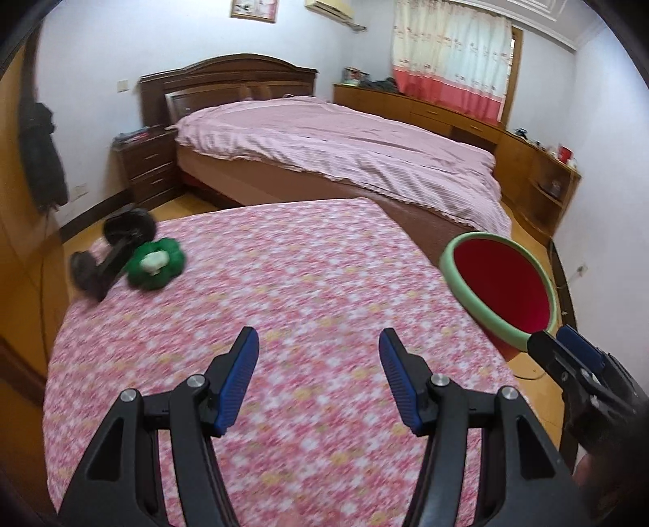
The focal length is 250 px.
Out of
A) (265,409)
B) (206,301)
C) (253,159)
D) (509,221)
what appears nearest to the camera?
(265,409)

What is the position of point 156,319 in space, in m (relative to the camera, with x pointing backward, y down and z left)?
(-0.239, 0.059, 0.191)

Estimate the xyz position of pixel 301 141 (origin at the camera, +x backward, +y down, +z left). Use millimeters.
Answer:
(-1045, -585, 95)

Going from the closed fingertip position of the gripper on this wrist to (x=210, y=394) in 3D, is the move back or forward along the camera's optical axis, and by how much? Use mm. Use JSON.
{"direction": "back", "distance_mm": 61}

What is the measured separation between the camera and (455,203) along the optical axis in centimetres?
70.0

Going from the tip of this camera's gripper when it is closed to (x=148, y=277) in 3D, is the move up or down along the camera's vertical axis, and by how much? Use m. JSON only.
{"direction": "up", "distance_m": 0.023}

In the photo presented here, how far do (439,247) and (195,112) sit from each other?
1839 mm

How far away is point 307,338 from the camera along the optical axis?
248 millimetres

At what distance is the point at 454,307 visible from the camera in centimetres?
28.6

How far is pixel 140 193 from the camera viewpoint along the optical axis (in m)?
1.293

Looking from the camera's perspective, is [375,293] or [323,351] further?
[375,293]

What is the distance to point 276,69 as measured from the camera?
1924mm

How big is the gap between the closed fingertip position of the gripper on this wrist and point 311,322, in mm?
135

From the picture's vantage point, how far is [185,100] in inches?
53.74

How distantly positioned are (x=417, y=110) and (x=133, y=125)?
2937 millimetres

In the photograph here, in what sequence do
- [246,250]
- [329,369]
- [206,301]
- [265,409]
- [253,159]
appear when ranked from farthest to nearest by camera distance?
[253,159] → [246,250] → [206,301] → [329,369] → [265,409]

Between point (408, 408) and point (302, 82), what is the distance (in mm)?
3094

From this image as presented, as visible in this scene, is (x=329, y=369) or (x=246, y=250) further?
(x=246, y=250)

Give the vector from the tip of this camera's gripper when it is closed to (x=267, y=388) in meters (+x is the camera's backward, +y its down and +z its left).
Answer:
(-0.071, 0.072, 0.048)

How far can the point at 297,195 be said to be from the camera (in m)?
0.977

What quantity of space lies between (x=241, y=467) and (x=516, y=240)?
2.271 metres

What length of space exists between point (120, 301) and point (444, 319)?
41.5 centimetres

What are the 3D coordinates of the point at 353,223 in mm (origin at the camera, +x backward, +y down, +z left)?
(-419, -76, -55)

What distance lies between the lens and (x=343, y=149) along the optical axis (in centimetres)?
96.4

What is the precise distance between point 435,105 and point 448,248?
291.6 centimetres

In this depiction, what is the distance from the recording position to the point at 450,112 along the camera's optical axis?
7.232 ft

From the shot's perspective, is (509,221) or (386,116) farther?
(386,116)
